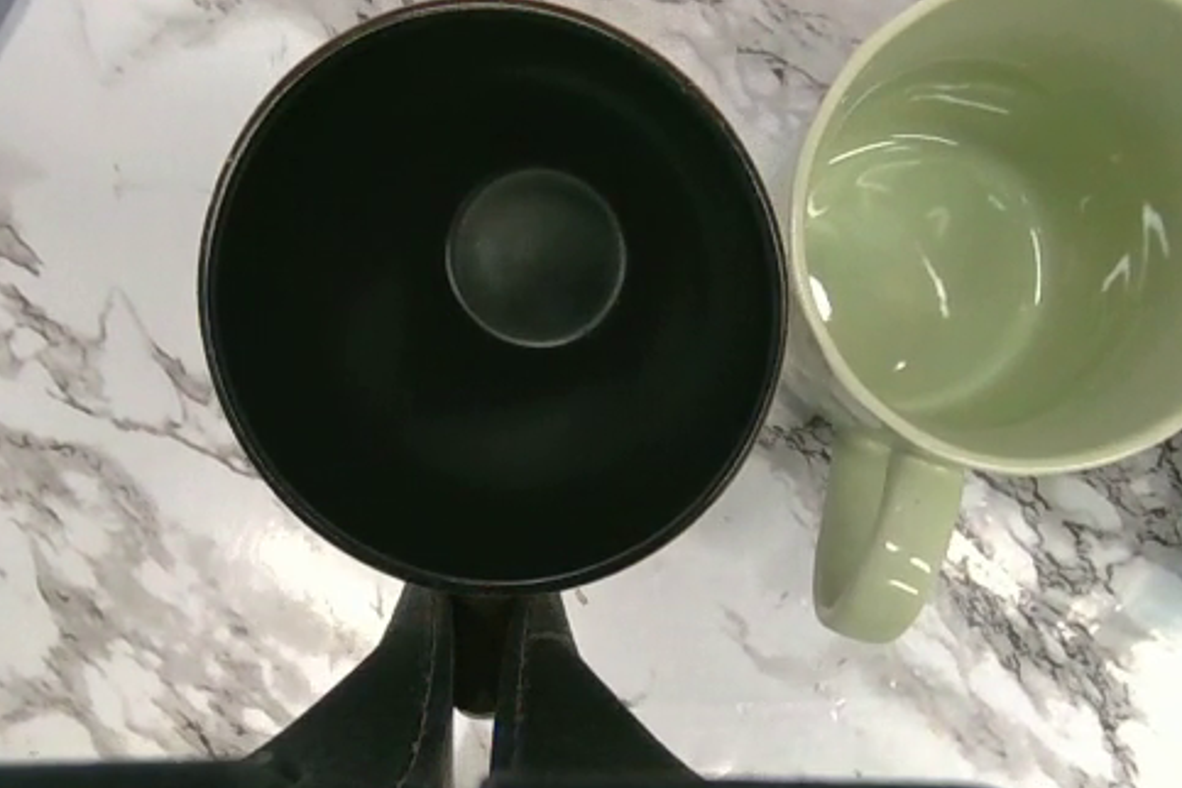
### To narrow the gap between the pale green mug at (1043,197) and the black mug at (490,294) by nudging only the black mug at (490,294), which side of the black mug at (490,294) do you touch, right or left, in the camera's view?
left

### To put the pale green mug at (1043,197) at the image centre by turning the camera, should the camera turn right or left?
right

